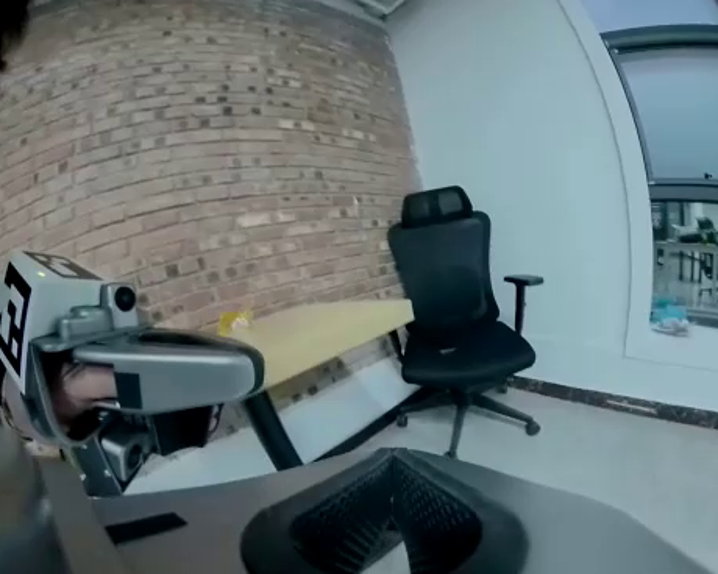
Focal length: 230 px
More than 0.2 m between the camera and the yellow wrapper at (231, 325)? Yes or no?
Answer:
Yes
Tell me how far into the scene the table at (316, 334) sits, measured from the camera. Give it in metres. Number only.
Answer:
0.336
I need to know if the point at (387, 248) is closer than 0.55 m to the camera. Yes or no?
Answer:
No
